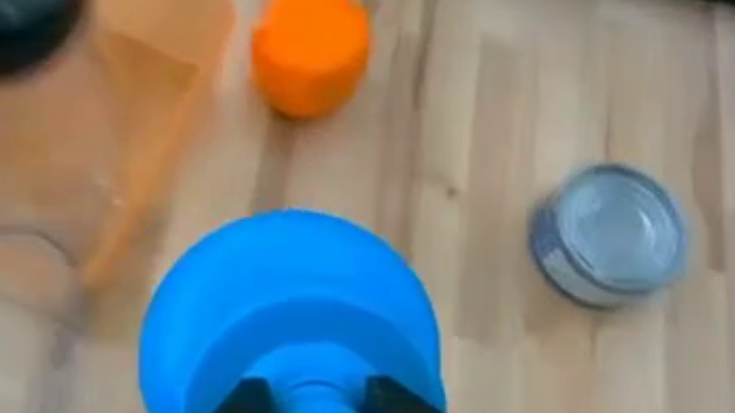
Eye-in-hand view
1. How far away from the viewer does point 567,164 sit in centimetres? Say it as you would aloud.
Forty-eight centimetres.
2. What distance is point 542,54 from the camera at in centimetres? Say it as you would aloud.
Fifty-two centimetres.
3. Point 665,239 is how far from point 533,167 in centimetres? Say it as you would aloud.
Nine centimetres.
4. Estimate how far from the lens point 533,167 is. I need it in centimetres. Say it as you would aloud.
Forty-eight centimetres.
